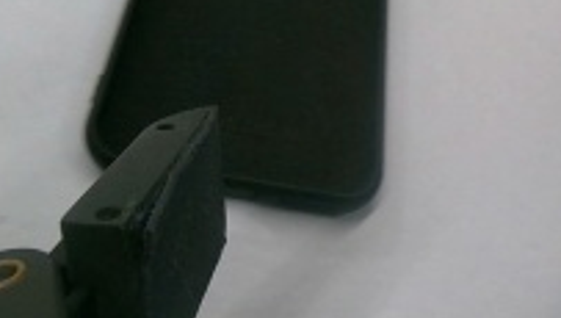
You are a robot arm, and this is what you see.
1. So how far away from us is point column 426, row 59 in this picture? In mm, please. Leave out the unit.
198
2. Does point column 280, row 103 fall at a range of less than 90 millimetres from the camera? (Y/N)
N
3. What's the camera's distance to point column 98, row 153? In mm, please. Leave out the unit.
161
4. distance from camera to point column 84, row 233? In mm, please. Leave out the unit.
70
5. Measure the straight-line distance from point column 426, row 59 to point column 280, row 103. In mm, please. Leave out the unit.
56
